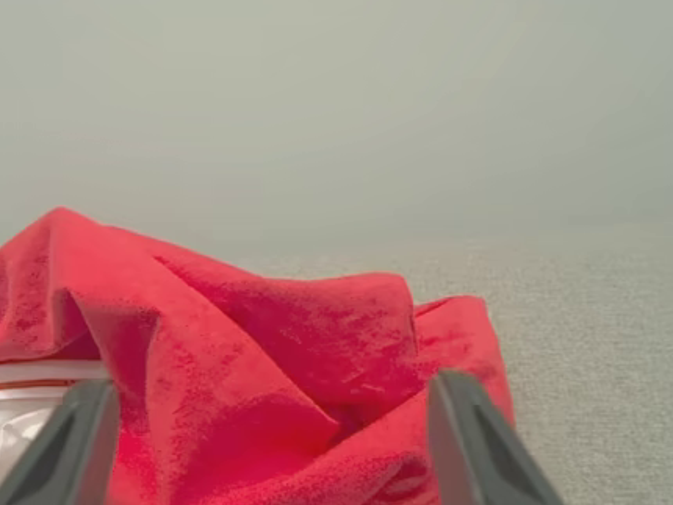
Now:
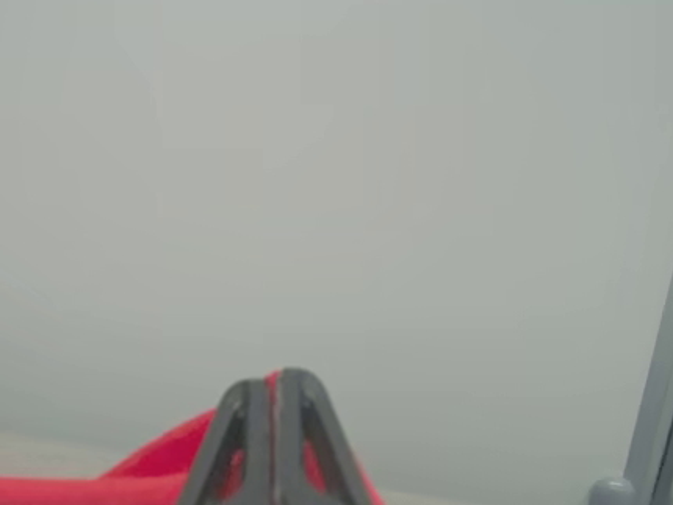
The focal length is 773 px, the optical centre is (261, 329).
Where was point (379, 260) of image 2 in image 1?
[483, 47]
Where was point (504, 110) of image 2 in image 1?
out of view
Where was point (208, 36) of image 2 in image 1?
out of view
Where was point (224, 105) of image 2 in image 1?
out of view
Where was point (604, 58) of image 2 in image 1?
out of view
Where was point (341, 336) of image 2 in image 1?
[459, 134]
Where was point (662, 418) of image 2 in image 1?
out of view
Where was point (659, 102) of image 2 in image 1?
out of view
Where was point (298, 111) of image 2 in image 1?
out of view
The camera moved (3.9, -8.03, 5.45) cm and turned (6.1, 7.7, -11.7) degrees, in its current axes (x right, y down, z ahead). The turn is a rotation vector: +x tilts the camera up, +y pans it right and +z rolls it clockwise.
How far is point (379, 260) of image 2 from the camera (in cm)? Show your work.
Same point in image 1: (483, 47)
Lens distortion: small
Without the rotation = (483, 47) rotated by (-6.1, -7.7, 11.7) degrees = (411, 181)
Shift in y = 181 - 260 = -79 px
Pixels from centre = 181 - 329 = -148 px
Depth = (focal length × move down - pixels from centre × move ahead) / shift = (773 × (-8.03) - (-148) × 5.45) / (-79) = (-6207.19 - (-806.6)) / (-79) = -5400.59 / (-79) = 68.4 cm
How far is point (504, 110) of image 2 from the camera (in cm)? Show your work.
Same point in image 1: out of view, so can't triangulate
Depth by eye ≈ 61.4 cm
